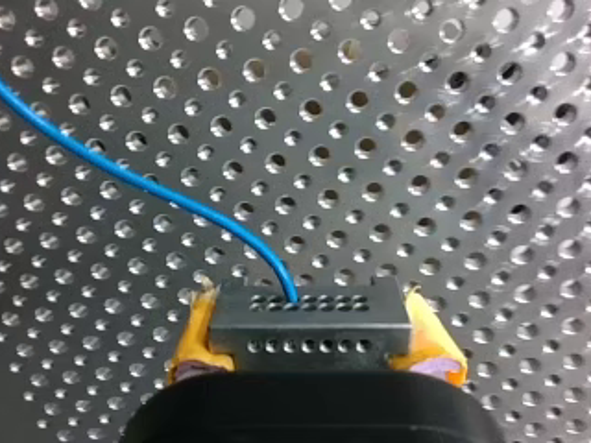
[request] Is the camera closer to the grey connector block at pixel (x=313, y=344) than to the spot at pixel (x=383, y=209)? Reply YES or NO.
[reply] YES.
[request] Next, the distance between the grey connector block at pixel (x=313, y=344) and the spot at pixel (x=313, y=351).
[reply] Around 0.2 centimetres.
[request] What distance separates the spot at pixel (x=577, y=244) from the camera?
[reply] Around 24.6 centimetres.
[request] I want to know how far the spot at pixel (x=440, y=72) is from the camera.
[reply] Around 22.5 centimetres.
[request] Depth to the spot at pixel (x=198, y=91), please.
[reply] Around 24.0 centimetres.
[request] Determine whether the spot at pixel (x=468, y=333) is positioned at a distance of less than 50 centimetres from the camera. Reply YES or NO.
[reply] YES.
